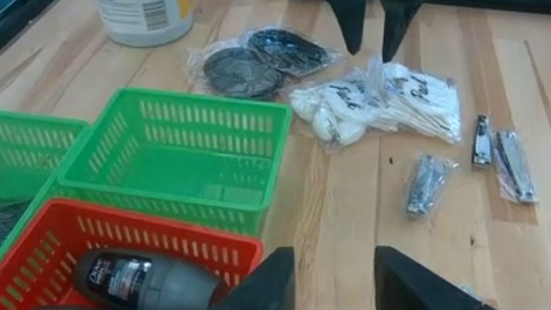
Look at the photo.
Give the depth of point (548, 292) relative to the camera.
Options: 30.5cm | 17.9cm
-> 30.5cm
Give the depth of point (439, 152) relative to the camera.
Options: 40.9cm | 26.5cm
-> 40.9cm
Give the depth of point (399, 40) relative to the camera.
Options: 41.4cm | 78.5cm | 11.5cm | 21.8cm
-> 41.4cm
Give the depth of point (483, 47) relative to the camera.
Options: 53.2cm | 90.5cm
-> 53.2cm
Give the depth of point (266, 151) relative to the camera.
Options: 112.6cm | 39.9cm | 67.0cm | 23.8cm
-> 39.9cm
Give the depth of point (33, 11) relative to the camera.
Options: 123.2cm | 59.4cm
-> 59.4cm
